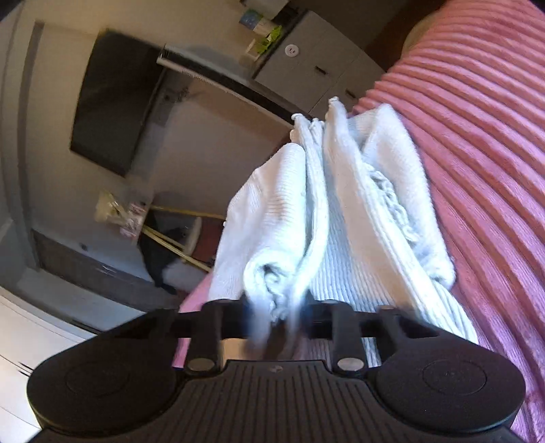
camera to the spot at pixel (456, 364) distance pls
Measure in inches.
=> I'd estimate 1.9 inches.
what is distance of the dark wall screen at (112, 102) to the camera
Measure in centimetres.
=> 116.9 centimetres or so.
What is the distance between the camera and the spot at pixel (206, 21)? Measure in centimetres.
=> Approximately 94.2 centimetres.
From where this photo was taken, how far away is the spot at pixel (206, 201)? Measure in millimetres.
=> Looks like 1911 millimetres.
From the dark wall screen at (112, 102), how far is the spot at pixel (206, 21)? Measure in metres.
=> ~0.744 metres
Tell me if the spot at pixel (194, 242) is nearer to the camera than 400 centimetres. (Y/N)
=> Y.
